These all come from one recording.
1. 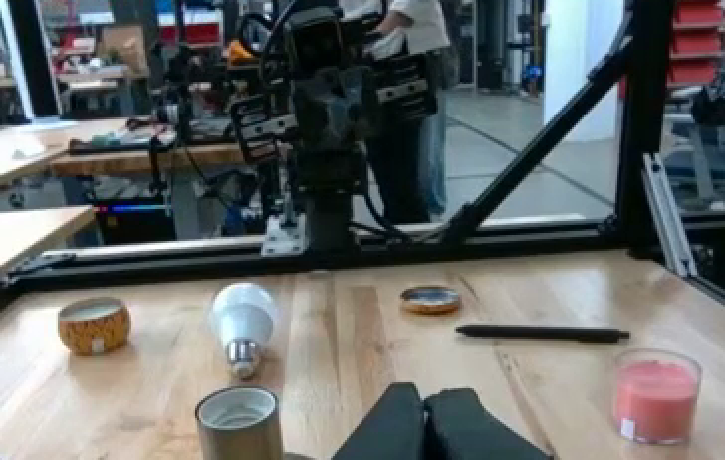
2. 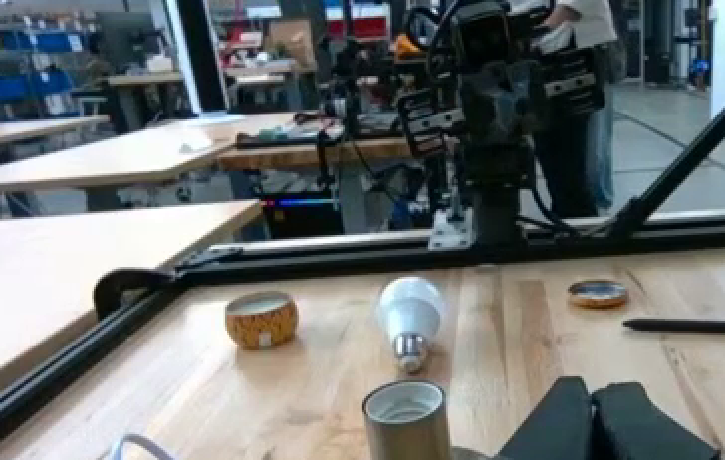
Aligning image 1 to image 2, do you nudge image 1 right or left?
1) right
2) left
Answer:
1) right
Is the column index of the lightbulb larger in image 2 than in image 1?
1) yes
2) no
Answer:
1) yes
